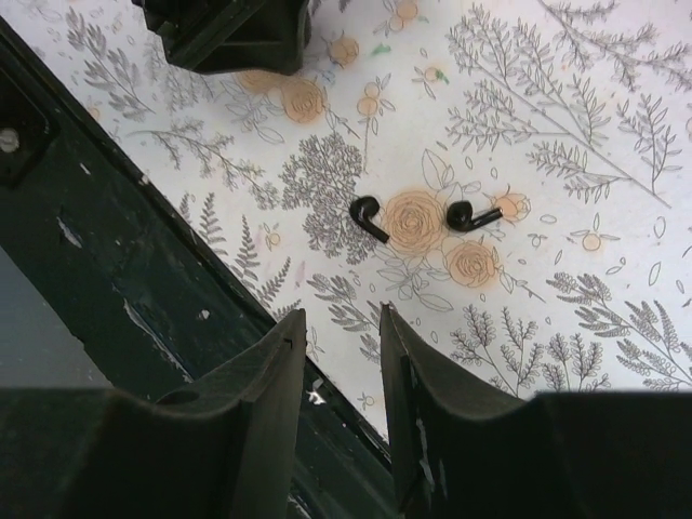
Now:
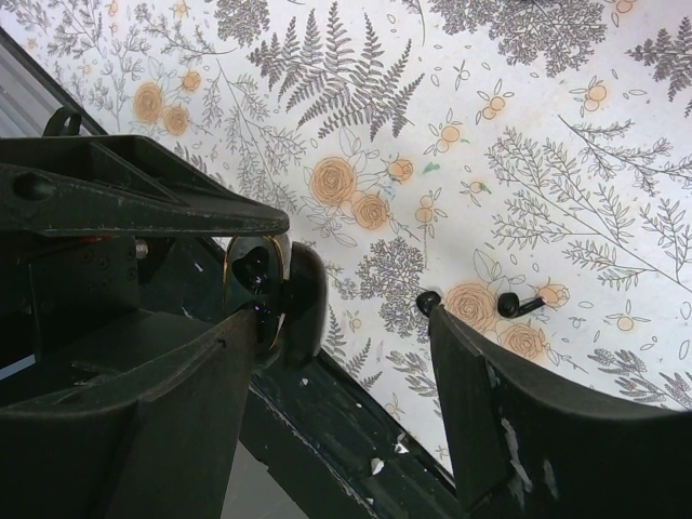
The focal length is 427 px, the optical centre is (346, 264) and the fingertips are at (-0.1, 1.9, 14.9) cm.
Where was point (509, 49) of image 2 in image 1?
out of view
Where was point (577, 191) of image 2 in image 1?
[548, 83]
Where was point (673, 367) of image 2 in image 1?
[640, 294]
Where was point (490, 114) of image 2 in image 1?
out of view
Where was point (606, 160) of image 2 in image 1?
[583, 47]
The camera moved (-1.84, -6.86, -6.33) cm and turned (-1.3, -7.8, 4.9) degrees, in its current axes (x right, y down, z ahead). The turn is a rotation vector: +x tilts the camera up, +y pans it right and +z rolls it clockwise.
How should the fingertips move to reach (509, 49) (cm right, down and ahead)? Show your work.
Match in image 1: out of view, so can't triangulate
Estimated depth ~ 28.8 cm
Right of the camera ~ 11.2 cm
Down from the camera ~ -14.7 cm
From the fingertips = (right, down, depth) - fingertips = (11.2, -14.7, 28.8) - (-0.1, 1.9, 14.9) = (11.3, -16.6, 13.9) cm
Between the fingers? no
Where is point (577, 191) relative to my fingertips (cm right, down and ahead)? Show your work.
Match in image 1: (548, 83)
Lens distortion: small
Without the rotation = (548, 83) rotated by (1.3, 7.8, -4.9) degrees = (608, 36)
Shift in y = 36 - 191 = -155 px
Pixels from centre = 36 - 264 = -228 px
Depth = (focal length * move down - pixels from centre * move ahead) / shift = (427 * (-6.86) - (-228) * (-6.33)) / (-155) = (-2929.22 - 1443.24) / (-155) = -4372.46 / (-155) = 28.2 cm
Right of the camera ~ 15.5 cm
Down from the camera ~ -4.8 cm
From the fingertips = (right, down, depth) - fingertips = (15.5, -4.8, 28.2) - (-0.1, 1.9, 14.9) = (15.6, -6.7, 13.3) cm
Between the fingers? no
